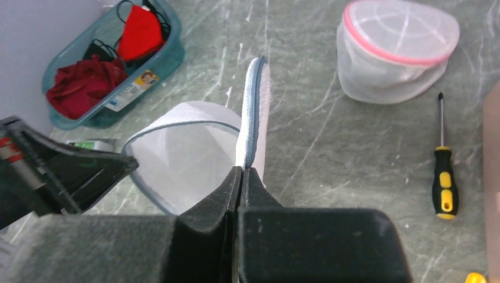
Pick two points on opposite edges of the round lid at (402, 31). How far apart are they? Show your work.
Real span ≈ 15.4 cm
Endpoints: (344, 22), (458, 41)
Apparent span = √((458 − 344)² + (41 − 22)²) = 116 px
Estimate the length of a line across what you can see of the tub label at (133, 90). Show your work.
Real span ≈ 12.4 cm
Endpoints: (111, 109), (153, 74)
Apparent span = √((153 − 111)² + (109 − 74)²) = 55 px
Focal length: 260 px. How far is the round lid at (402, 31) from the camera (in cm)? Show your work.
Distance = focal length × real span ÷ apparent span = 260 × 15.4 ÷ 116 = 34.5 cm
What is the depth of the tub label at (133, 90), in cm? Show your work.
Distance = focal length × real span ÷ apparent span = 260 × 12.4 ÷ 55 = 58.6 cm
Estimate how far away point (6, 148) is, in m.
0.190
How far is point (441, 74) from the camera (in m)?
0.394
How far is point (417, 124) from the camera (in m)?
0.412
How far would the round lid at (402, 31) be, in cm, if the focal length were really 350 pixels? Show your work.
Distance = focal length × real span ÷ apparent span = 350 × 15.4 ÷ 116 = 46.5 cm
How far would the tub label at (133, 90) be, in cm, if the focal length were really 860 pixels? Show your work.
Distance = focal length × real span ÷ apparent span = 860 × 12.4 ÷ 55 = 193.9 cm
